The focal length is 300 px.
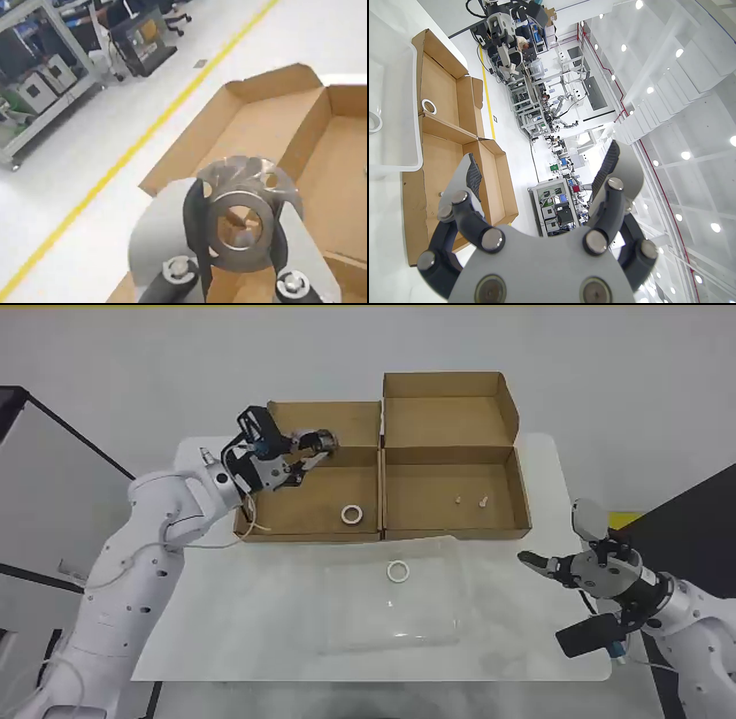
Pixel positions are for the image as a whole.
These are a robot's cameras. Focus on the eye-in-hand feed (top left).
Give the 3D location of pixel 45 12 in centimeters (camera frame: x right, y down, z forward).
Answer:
(-111.5, -111.7, 282.2)

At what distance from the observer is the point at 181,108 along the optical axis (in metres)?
2.336

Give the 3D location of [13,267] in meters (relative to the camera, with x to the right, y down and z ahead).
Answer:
(-1.004, 0.676, 1.798)

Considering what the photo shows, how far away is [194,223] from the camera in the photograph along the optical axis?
4.49 inches

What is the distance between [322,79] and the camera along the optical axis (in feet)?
2.207

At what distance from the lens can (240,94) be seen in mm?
690

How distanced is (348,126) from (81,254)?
1.533 metres

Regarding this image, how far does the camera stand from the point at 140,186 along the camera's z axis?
57.0cm

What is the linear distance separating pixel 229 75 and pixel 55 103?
1567mm

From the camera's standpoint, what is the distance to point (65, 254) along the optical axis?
1693 mm

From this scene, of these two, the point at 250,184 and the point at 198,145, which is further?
the point at 198,145

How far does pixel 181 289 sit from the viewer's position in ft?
0.261

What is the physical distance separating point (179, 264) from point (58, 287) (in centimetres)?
171.3

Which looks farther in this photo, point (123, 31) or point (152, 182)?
point (123, 31)

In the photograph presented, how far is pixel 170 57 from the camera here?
317.1 centimetres

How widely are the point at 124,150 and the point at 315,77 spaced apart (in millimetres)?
1821

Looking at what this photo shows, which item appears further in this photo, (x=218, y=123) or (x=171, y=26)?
(x=171, y=26)
